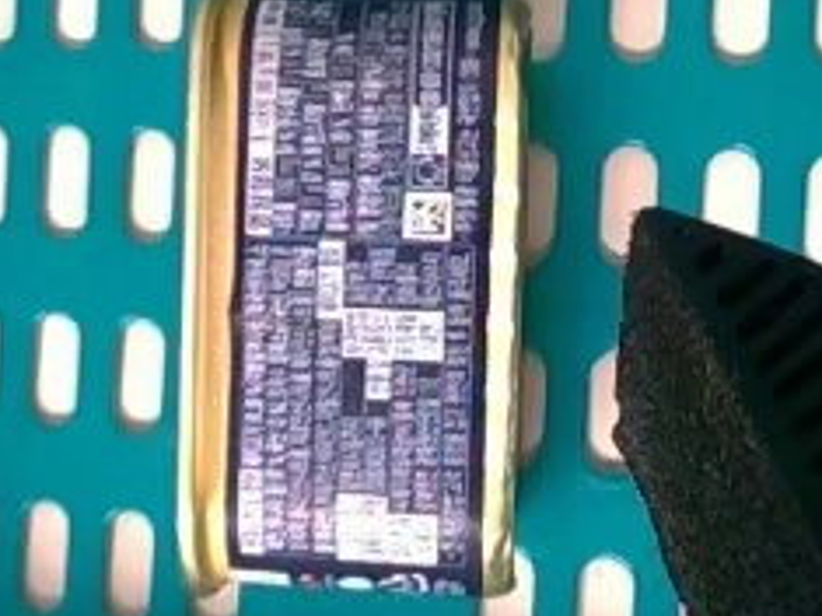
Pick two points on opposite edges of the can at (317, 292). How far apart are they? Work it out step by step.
Real size ≈ 4.8 cm
Edge pixels: (190, 292), (515, 292)
Apparent size = 515 − 190 = 325 px
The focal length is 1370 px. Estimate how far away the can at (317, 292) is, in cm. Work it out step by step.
Depth = focal length × real size / apparent size = 1370 × 4.8 / 325 = 20.2 cm
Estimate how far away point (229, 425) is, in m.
0.206
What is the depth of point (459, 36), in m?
0.203
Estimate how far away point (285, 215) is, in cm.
20.3
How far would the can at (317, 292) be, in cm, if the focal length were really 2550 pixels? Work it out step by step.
Depth = focal length × real size / apparent size = 2550 × 4.8 / 325 = 37.7 cm
